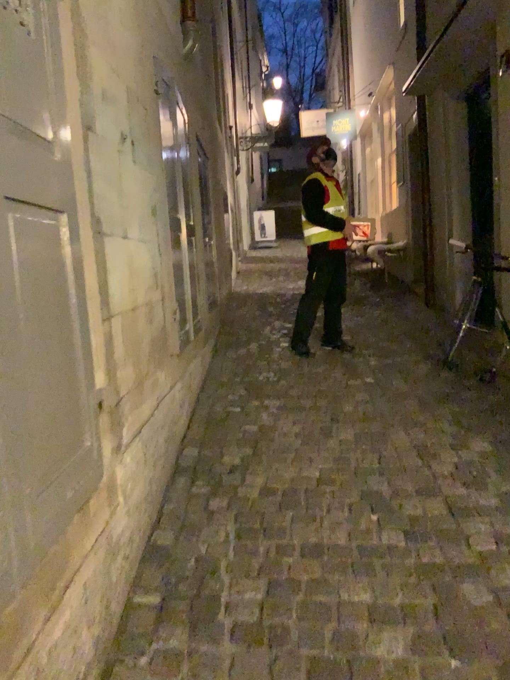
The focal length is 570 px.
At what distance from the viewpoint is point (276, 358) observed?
4.63 m

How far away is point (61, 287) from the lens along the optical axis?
1422 millimetres

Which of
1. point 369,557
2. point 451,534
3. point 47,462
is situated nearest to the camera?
point 47,462

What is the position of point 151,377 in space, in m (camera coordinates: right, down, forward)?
(-0.46, 0.20, 2.56)

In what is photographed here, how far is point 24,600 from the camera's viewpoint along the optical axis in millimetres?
1119

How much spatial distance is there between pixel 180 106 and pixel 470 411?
2766 mm

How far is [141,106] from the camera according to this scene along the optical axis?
2.53m

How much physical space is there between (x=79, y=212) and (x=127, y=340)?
68 cm

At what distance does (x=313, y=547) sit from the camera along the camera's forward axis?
2066mm

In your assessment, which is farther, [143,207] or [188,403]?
[188,403]

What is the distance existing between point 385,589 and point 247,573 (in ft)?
1.50

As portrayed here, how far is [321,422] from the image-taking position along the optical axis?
3.28m

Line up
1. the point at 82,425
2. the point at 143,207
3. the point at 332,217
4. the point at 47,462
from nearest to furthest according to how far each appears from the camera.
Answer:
the point at 47,462, the point at 82,425, the point at 143,207, the point at 332,217

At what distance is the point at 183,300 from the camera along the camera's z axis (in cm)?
351

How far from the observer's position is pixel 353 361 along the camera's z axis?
14.6 ft

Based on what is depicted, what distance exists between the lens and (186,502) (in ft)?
7.87

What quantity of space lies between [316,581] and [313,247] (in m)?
3.24

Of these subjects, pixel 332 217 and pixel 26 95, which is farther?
pixel 332 217

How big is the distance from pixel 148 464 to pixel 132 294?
0.67m

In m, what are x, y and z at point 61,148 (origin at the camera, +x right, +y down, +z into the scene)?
(-0.50, -0.47, 1.45)

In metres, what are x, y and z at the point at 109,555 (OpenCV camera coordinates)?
(-0.42, 0.64, 1.64)

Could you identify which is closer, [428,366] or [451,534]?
[451,534]

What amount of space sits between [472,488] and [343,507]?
0.59 meters
